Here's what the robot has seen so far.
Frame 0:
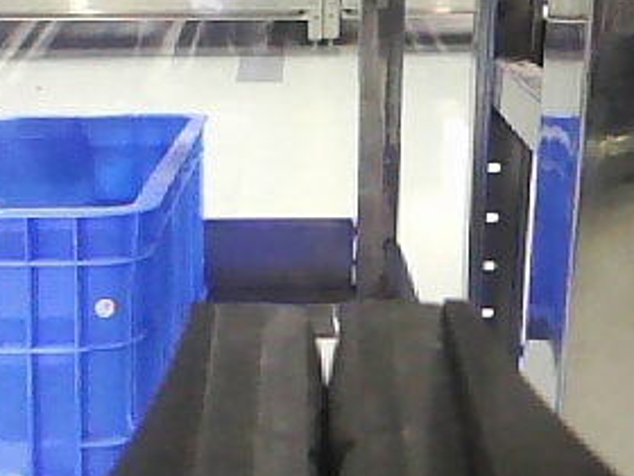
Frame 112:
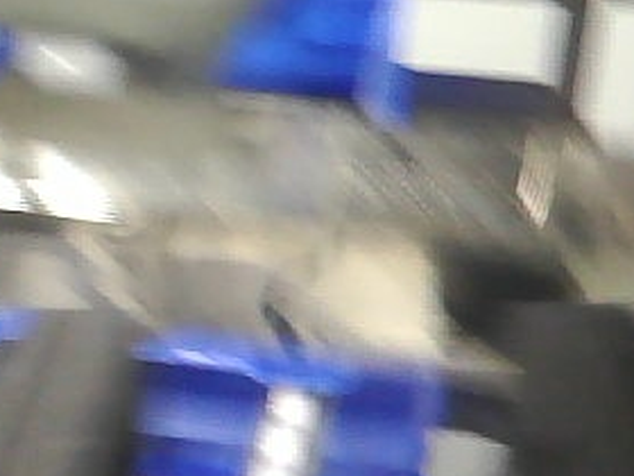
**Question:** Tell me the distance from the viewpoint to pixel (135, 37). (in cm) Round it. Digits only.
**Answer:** 28

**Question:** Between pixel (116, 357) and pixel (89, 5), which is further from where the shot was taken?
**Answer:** pixel (89, 5)

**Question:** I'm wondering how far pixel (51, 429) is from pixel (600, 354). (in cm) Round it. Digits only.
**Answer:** 5

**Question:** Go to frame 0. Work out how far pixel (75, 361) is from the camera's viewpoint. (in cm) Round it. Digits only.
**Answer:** 64

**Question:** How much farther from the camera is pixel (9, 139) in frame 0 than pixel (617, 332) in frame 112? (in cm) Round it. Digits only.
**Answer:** 87

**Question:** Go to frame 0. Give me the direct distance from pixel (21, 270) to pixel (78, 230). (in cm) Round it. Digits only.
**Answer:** 4

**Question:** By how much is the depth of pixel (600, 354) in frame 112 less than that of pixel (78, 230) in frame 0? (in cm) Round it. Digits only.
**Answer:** 51

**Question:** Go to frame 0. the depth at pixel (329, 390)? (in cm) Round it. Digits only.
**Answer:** 11

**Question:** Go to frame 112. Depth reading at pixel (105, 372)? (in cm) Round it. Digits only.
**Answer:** 11

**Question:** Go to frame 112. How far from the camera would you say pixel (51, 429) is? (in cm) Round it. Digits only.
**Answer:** 10

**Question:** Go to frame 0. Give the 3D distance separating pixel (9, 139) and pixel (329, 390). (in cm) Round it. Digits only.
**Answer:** 92

